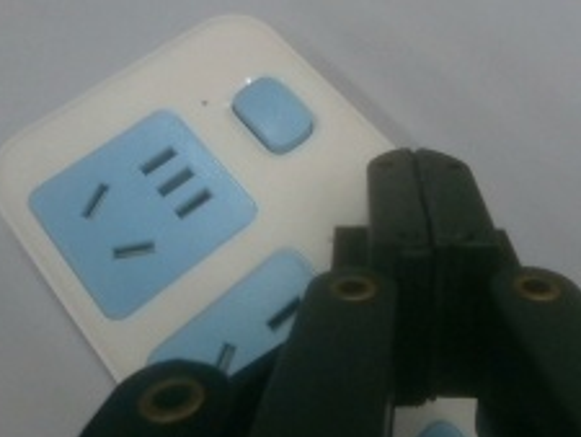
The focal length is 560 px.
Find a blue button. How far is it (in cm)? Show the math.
Location: (275, 115)
Endpoints: (255, 133), (293, 94)
Size in the image = sqrt((293 - 255)^2 + (133 - 94)^2) = 54 px
True size ≈ 1.2 cm
Distance from the camera = focal length * true size / size in the image = 560 * 1.2 / 54 = 12.4 cm
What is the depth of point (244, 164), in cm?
11.9
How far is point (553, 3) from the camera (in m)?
0.187
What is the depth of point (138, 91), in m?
0.125
